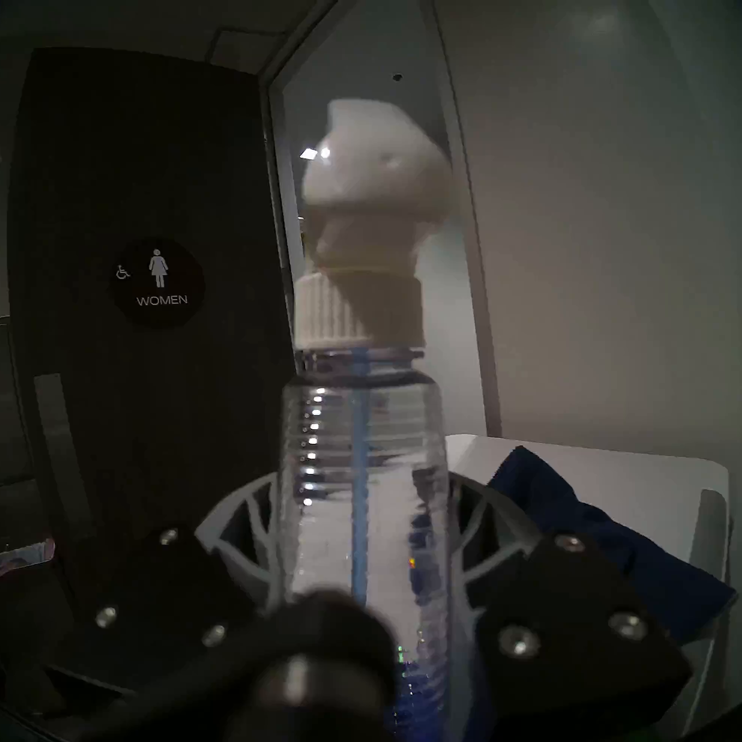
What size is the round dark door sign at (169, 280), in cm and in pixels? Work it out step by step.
Real span ≈ 29.2 cm
Edges: (112, 290), (203, 275)
Apparent span = √((203 − 112)² + (290 − 275)²) = 92 px
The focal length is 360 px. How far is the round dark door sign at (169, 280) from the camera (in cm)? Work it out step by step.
Distance from the camera = focal length × real span / apparent span = 360 × 29.2 / 92 = 114.3 cm
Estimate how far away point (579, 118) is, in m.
0.525
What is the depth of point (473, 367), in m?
2.678
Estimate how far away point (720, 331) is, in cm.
43.3
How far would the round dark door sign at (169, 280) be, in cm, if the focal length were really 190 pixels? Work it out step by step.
Distance from the camera = focal length × real span / apparent span = 190 × 29.2 / 92 = 60.3 cm
